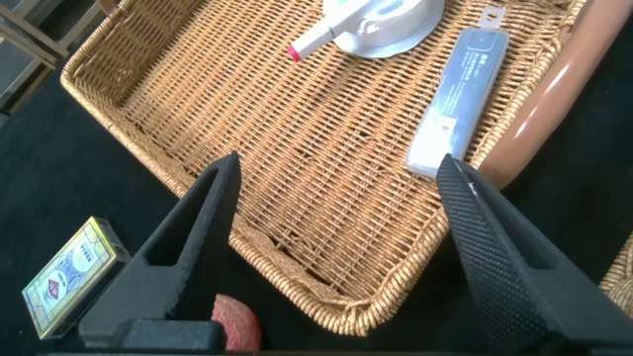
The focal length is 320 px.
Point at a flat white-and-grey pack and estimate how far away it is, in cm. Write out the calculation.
Location: (460, 84)
Endpoints: (440, 82), (485, 101)
Apparent size = sqrt((485 - 440)^2 + (101 - 82)^2) = 49 px
Actual size: about 3.5 cm
Distance = focal length * actual size / apparent size = 320 * 3.5 / 49 = 22.9 cm
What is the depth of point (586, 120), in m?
0.221
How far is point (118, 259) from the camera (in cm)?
28.2
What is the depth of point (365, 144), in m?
0.265
